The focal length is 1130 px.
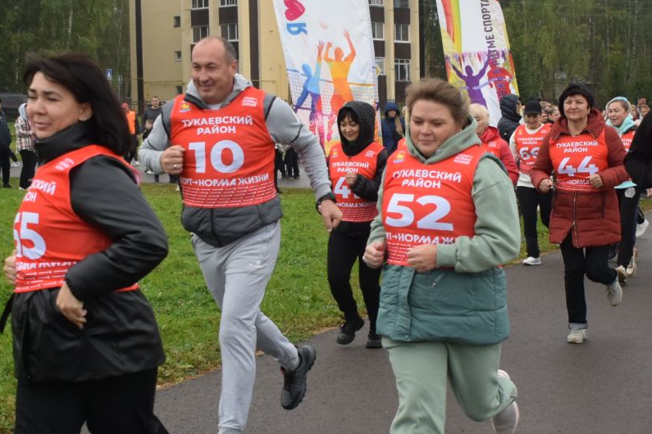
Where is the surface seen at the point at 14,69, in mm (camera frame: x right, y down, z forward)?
(-15162, -7188, 55574)

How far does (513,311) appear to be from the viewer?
10481mm

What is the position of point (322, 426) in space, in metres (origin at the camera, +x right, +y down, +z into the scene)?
(-0.02, 1.22, 6.54)

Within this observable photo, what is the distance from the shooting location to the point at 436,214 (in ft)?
15.9

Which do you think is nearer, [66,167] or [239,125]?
[66,167]

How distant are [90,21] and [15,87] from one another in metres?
10.2

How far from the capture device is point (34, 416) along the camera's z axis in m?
3.79

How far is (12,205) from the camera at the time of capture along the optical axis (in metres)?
20.7

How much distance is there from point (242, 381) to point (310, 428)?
2.89ft

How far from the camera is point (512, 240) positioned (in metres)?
4.73

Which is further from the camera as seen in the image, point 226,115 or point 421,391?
point 226,115

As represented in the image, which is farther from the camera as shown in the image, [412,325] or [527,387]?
[527,387]

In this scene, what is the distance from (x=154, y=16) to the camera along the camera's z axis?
77.3 m

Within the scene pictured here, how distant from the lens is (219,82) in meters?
5.94

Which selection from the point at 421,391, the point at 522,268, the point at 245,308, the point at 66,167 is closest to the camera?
the point at 66,167

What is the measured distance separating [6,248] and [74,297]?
11.2 meters

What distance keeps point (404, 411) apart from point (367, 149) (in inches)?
179

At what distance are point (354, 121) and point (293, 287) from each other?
9.46 feet

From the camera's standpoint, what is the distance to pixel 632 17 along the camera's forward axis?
220 ft

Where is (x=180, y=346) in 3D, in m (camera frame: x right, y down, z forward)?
(-1.11, 0.99, 8.57)

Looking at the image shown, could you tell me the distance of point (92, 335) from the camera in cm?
374

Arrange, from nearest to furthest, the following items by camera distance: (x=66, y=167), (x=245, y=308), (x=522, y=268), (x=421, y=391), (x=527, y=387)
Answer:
(x=66, y=167)
(x=421, y=391)
(x=245, y=308)
(x=527, y=387)
(x=522, y=268)

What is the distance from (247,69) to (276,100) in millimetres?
63571
